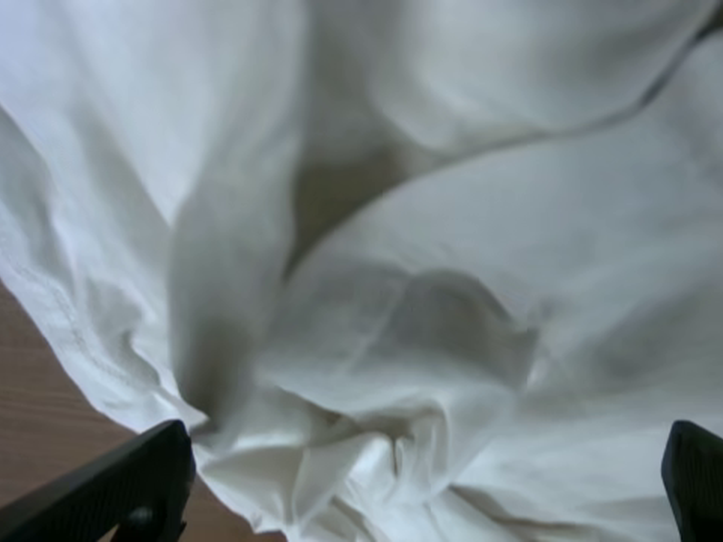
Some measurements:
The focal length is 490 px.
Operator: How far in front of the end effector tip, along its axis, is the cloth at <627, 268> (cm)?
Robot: Around 4.4 centimeters forward.
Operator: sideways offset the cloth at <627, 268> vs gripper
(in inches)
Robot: Just about 2.0 inches right.
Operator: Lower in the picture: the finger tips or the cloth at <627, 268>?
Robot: In the picture, the finger tips appear lower than the cloth at <627, 268>.
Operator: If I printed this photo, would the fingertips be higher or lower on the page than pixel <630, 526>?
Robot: The fingertips are higher in the photo.
